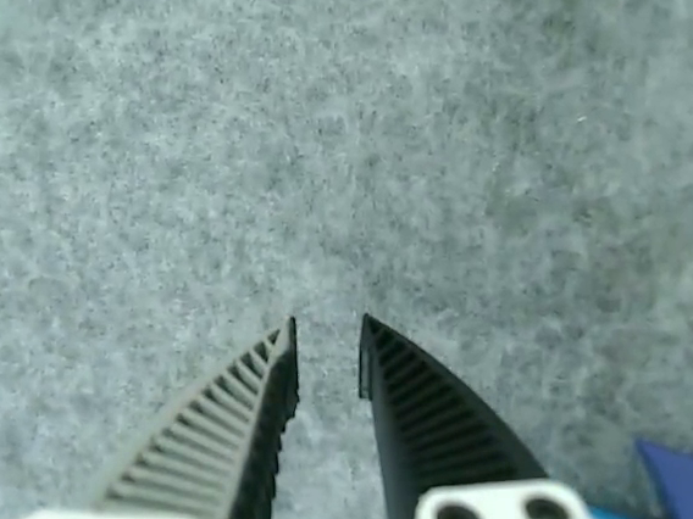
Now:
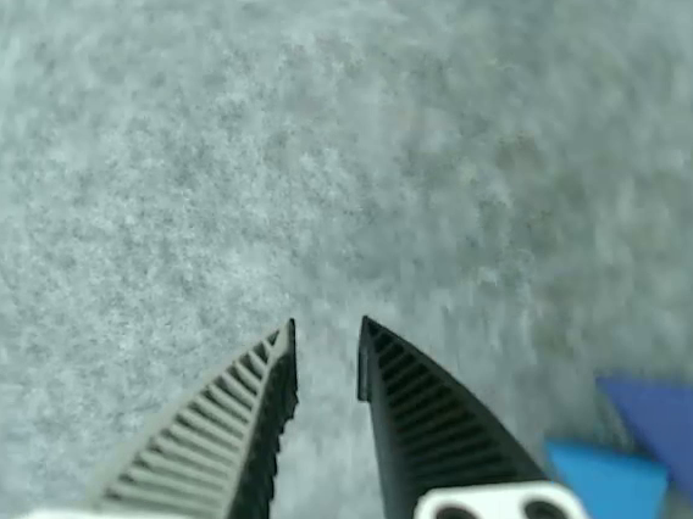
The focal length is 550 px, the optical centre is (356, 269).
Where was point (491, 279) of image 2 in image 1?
[545, 329]
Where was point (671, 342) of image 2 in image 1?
out of view
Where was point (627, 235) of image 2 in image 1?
[685, 307]
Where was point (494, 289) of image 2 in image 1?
[547, 339]
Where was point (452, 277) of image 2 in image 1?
[506, 321]
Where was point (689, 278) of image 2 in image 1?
out of view
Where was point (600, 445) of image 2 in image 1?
[628, 513]
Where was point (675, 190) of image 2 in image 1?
out of view
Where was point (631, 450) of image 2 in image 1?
out of view
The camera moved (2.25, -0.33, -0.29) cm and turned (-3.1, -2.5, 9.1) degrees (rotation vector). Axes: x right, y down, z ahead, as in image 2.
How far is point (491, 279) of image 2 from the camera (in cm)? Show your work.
Match in image 1: (545, 329)
Lens distortion: small
Without the rotation = (545, 329) rotated by (3.1, 2.5, -9.1) degrees = (576, 267)
Shift in x = 576 - 491 = 85 px
Pixels from centre = 576 - 356 = 220 px
Depth = (focal length * move right - pixels from centre * move ahead) / shift = (550 * 2.25 - 220 * (-0.29)) / 85 = (1237.5 - (-63.8)) / 85 = 1301.3 / 85 = 15.3 cm
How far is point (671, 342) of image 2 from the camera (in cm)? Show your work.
Match in image 1: out of view, so can't triangulate
Depth ~ 15.0 cm
